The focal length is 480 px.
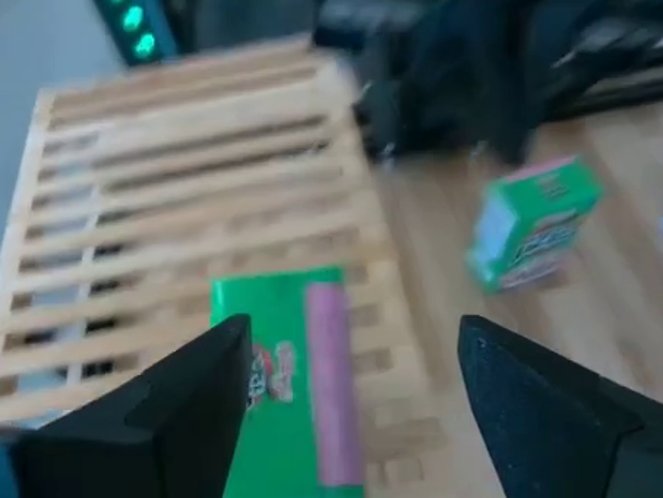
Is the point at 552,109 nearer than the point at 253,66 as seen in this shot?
No

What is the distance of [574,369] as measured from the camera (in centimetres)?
7.9

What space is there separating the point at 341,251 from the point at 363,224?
2.4cm

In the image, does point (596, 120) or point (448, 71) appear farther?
point (596, 120)

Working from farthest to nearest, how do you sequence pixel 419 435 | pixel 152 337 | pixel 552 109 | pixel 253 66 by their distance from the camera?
1. pixel 552 109
2. pixel 253 66
3. pixel 152 337
4. pixel 419 435

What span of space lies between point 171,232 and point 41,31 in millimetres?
2713

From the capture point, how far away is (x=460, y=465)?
14.80 inches

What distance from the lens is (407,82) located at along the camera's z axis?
50.8 centimetres

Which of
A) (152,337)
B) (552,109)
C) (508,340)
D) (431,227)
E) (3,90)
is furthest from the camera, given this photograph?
(3,90)

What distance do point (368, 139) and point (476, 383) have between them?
0.479 meters

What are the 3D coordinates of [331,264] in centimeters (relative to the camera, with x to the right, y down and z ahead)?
(0.0, 1.0, 29.3)

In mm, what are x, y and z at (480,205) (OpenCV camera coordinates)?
(159, -46, 511)

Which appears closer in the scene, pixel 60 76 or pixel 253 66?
pixel 253 66

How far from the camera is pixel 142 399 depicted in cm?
6.4

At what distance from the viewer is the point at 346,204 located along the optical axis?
1.030ft

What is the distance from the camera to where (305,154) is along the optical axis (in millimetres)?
340

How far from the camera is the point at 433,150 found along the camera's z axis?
0.549 meters

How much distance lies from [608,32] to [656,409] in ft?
0.835

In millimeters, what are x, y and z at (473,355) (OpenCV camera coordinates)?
(29, 22, 99)

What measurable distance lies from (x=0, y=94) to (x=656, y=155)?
2517 millimetres

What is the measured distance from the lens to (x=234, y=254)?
29.9cm

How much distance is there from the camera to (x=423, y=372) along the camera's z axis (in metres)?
0.250

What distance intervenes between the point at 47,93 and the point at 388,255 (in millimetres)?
336
